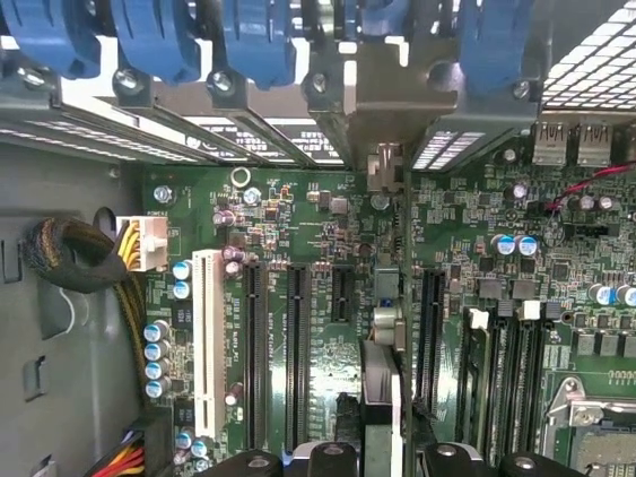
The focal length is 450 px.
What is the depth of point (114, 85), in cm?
9.2
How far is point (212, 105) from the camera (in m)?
0.094
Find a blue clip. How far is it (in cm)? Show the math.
Position in the image: (254, 45)
Edges: (224, 46), (292, 42)
Size in pixels = sqrt((292 - 224)^2 + (46 - 42)^2) = 68 px
Actual size: about 1.2 cm
Distance = focal length * actual size / size in pixels = 450 * 1.2 / 68 = 7.9 cm
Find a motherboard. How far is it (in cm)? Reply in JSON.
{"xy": [328, 226], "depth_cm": 20.4}
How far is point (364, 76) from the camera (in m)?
0.091
